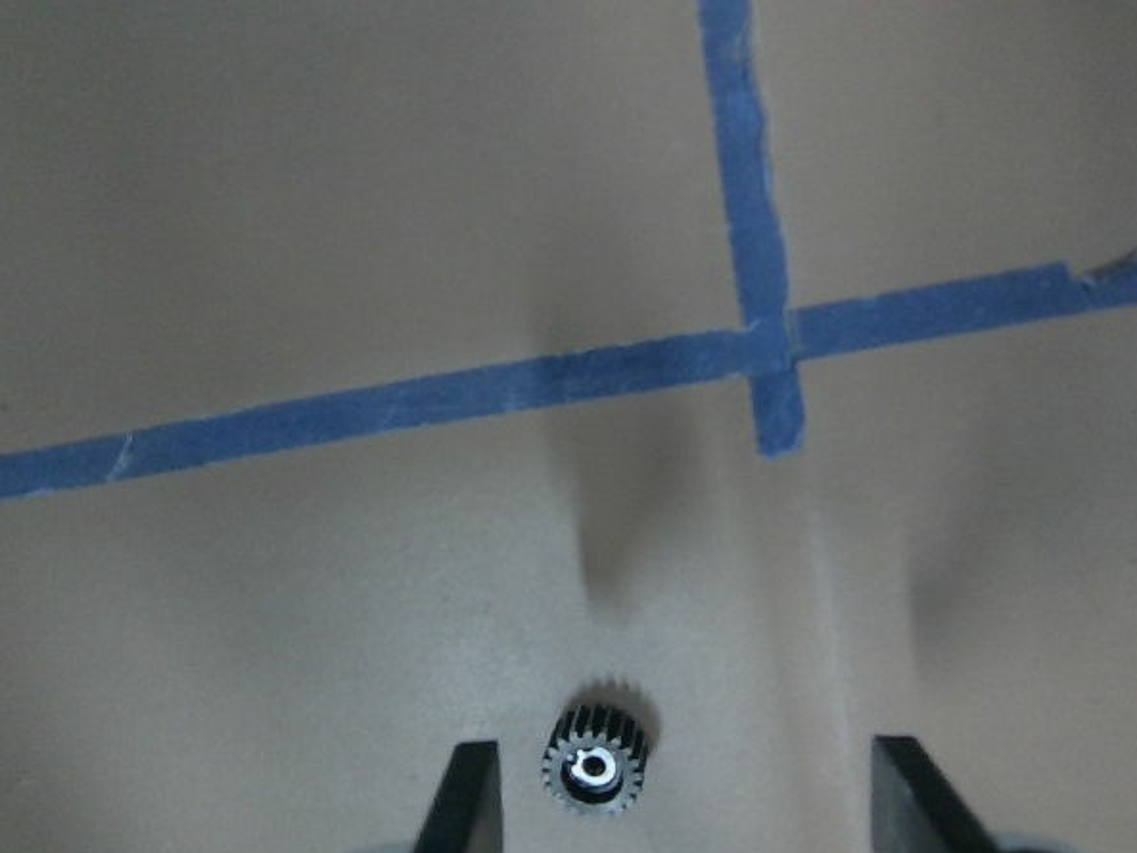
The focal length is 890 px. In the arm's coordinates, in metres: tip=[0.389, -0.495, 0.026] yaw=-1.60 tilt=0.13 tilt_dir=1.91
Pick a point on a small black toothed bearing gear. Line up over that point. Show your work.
Small black toothed bearing gear: pixel (595, 761)
Spot straight below the gripper: (690, 705)
Error right in the image: about -0.020 m
Error up in the image: about -0.011 m
Image right, in the arm's axes = (cos(yaw), sin(yaw)) = (cos(-1.60), sin(-1.60)) = (-0.029, -1.000)
Image up, in the arm's axes = (-sin(yaw), cos(yaw)) = (1.000, -0.029)
Move = error right * image right + error up * image up = -0.020 * (-0.029, -1.000) + (-0.011) * (1.000, -0.029) = (-0.010, 0.020) m
Goal = tip + move = (0.389, -0.495) + (-0.010, 0.020) = (0.379, -0.475) m
Distance to move = sqrt((-0.010)^2 + 0.020^2) = 0.022 m
Lined up before moving (within 0.02 m)? 0.022 >= 0.02, so no
